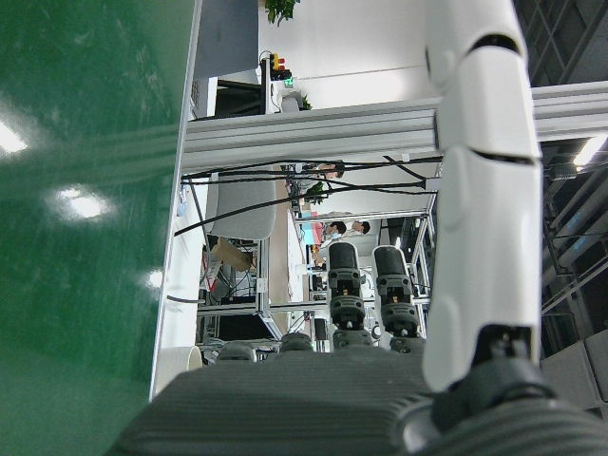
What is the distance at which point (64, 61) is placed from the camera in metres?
0.20

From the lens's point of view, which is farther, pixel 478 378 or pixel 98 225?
pixel 98 225

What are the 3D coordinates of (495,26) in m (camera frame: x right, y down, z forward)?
(0.041, -0.044, 0.095)

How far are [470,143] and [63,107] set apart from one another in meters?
0.18

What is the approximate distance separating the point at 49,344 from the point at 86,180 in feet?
0.26

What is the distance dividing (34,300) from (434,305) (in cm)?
16.1

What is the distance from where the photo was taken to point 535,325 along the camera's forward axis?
3.08 inches

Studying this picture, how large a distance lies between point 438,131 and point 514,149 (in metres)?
0.03

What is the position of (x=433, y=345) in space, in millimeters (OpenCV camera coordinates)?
(25, 22, 85)

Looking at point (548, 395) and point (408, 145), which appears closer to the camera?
point (548, 395)

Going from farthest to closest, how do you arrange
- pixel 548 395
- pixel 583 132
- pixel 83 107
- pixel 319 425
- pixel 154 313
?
pixel 583 132
pixel 154 313
pixel 83 107
pixel 319 425
pixel 548 395

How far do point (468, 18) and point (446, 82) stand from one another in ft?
0.05

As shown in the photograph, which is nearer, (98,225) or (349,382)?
(349,382)

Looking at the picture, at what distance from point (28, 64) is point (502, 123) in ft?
0.59

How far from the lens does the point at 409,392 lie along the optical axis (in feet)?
0.32

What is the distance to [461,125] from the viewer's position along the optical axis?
0.11m

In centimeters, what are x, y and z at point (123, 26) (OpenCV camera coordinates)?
(-11.0, -12.4, 26.5)

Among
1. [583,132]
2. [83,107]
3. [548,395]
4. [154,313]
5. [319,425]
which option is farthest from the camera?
[583,132]

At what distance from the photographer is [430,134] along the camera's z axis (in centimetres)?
51.9

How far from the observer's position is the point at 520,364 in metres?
0.07

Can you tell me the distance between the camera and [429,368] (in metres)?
0.09

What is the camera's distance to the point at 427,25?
11.3 cm

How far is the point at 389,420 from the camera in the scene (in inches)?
3.28
